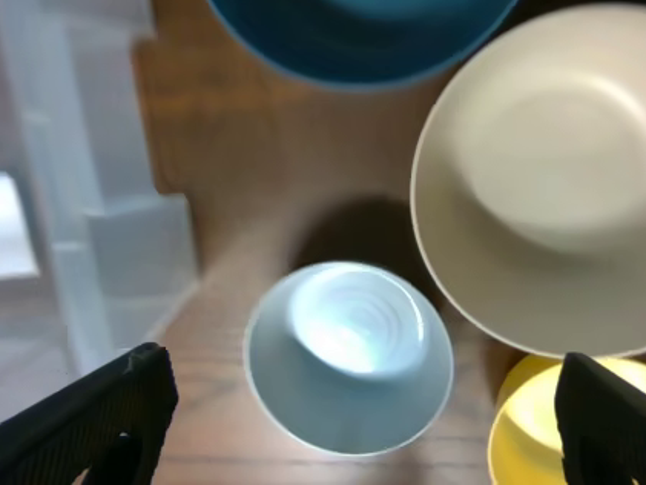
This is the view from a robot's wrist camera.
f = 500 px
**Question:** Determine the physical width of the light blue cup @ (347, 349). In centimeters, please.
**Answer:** 12.3 centimetres

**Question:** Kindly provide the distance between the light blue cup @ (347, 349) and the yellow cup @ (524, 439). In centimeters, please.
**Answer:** 12.9 centimetres

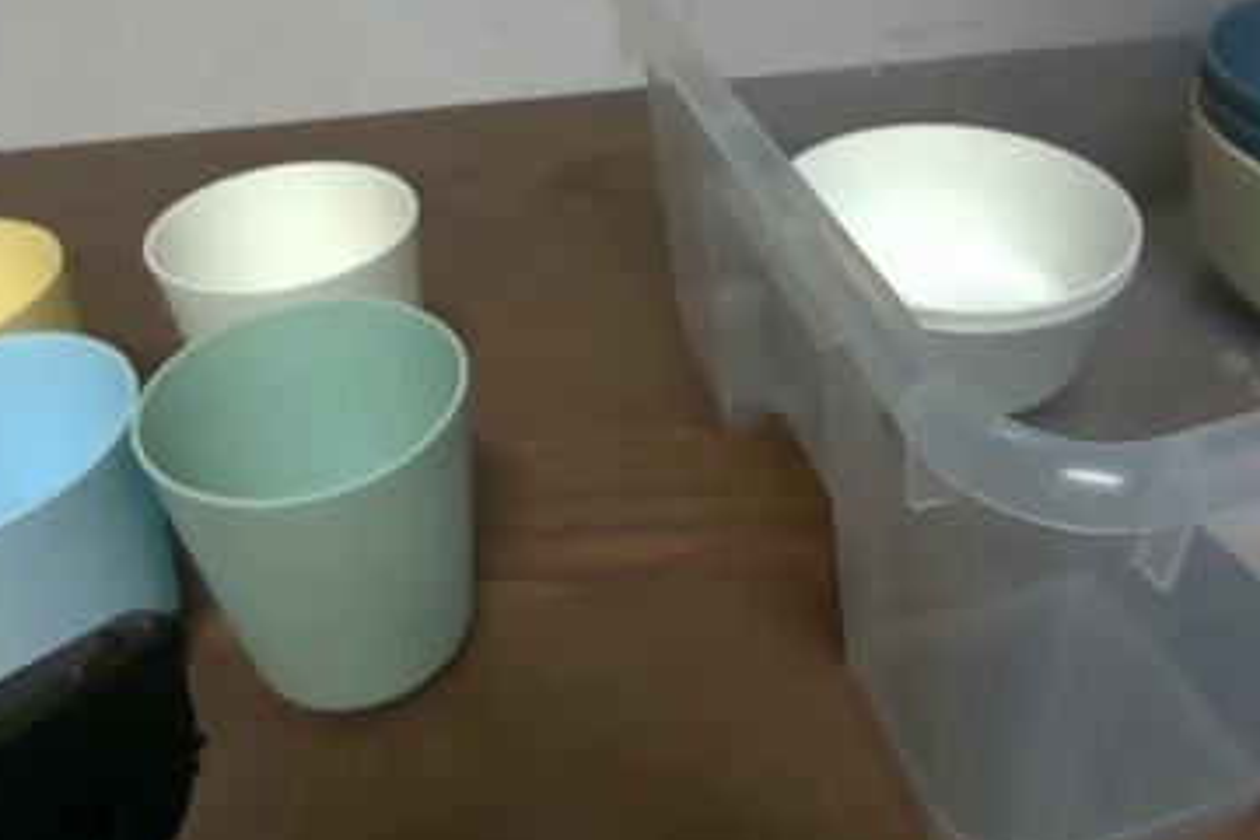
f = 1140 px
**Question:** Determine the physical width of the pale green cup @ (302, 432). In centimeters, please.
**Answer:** 6.6 centimetres

